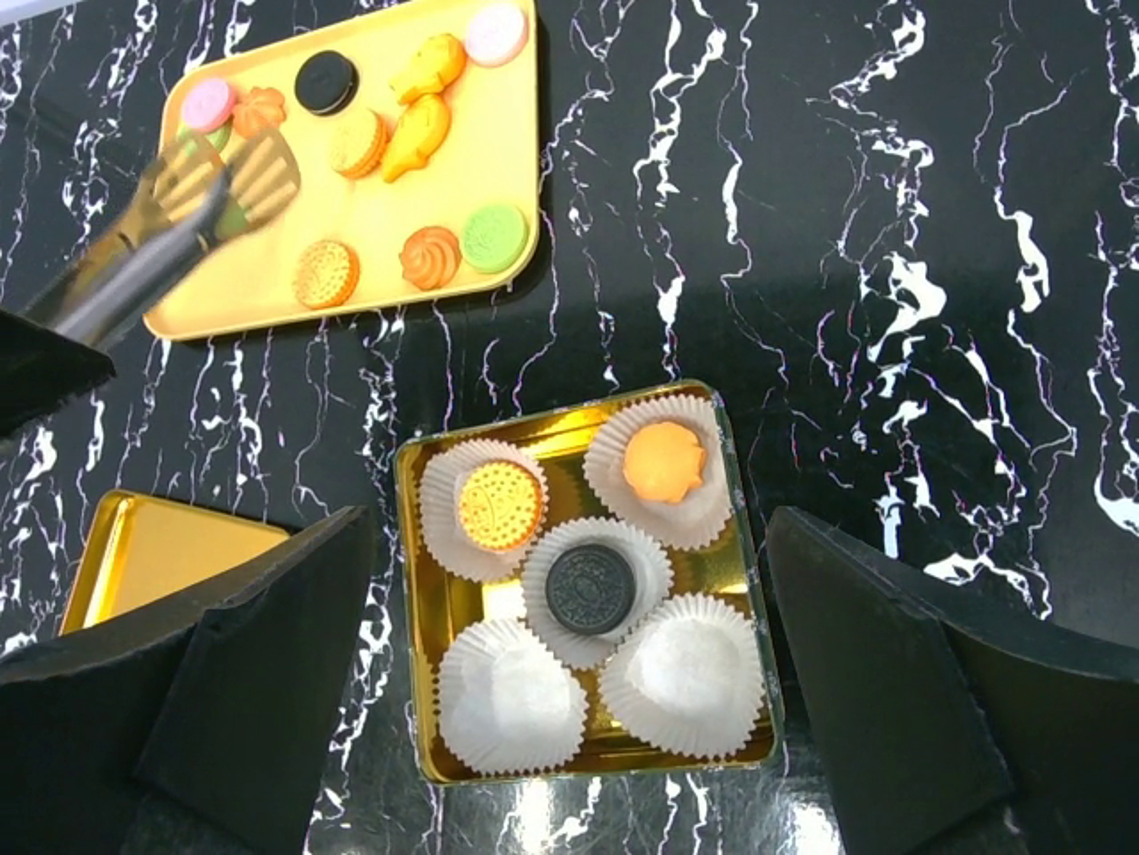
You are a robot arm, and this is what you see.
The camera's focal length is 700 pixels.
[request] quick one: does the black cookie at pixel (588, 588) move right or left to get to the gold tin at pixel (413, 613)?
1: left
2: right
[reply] 1
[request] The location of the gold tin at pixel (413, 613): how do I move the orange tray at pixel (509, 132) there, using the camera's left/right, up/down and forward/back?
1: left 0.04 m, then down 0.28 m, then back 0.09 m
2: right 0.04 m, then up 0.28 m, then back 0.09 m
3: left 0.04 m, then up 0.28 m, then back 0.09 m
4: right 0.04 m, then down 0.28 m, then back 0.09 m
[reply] 1
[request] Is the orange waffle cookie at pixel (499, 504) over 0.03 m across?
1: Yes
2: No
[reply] 1
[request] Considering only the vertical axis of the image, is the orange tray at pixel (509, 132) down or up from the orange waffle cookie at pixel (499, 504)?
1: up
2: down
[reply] 1
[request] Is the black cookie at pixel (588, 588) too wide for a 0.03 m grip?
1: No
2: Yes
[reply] 2
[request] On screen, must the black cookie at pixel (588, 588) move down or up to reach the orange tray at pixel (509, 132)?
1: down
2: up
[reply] 2
